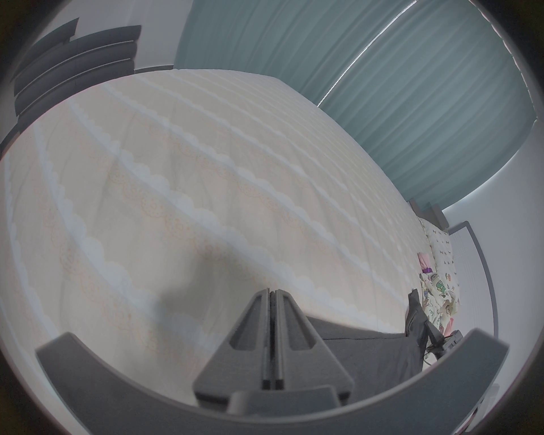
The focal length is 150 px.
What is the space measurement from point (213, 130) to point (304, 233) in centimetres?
19.1

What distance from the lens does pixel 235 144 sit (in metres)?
0.192

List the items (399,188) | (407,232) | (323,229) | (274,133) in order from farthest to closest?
1. (399,188)
2. (407,232)
3. (274,133)
4. (323,229)

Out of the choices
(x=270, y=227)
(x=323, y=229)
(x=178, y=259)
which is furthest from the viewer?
(x=323, y=229)

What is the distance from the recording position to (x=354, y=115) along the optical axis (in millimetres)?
966

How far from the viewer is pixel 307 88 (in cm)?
96.0

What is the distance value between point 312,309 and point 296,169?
0.201 meters

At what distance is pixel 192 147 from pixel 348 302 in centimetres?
27.1

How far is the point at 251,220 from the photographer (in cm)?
14.6

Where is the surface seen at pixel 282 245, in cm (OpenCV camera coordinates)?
(1.1, 2.9, 15.1)

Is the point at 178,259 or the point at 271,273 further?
the point at 271,273

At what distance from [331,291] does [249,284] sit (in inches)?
3.95

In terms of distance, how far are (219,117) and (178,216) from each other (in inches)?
7.66

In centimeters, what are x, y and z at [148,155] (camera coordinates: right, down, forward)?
(-13.1, -6.5, 12.0)

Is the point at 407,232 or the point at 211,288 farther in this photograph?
the point at 407,232

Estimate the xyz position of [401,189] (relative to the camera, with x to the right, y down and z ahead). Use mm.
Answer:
(1346, -294, 1198)

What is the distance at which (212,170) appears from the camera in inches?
5.98

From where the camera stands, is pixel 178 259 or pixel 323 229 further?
pixel 323 229

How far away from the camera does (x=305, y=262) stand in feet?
0.509

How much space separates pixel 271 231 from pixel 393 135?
4.822ft

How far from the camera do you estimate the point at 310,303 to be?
134 mm

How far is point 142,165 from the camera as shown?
0.112 metres

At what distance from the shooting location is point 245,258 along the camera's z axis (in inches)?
4.92
